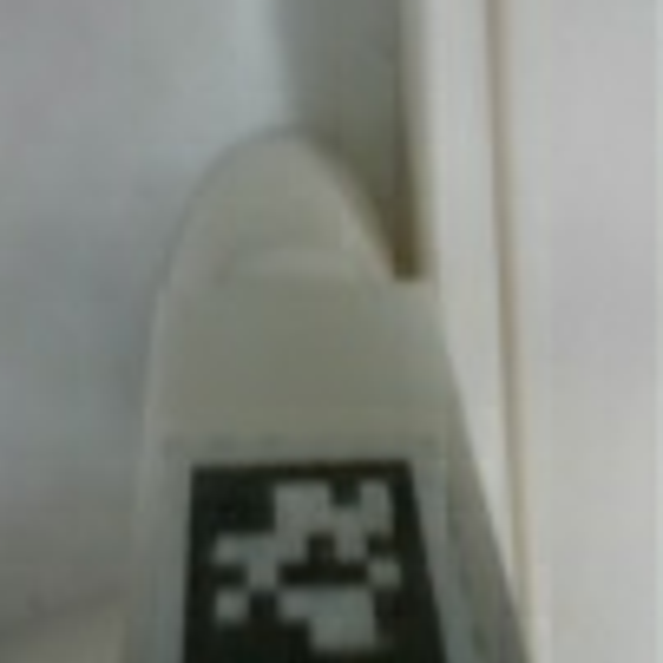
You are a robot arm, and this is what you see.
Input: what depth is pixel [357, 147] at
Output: It's roughly 14.2 centimeters from the lens.
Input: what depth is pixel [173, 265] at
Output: It's roughly 13.9 centimeters from the lens.
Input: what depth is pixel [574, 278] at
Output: It's roughly 12.0 centimeters from the lens.
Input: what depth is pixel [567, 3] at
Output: It's roughly 11.4 centimeters from the lens.
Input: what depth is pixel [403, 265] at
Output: It's roughly 14.6 centimeters from the lens.
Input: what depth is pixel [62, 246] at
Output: It's roughly 14.1 centimeters from the lens.
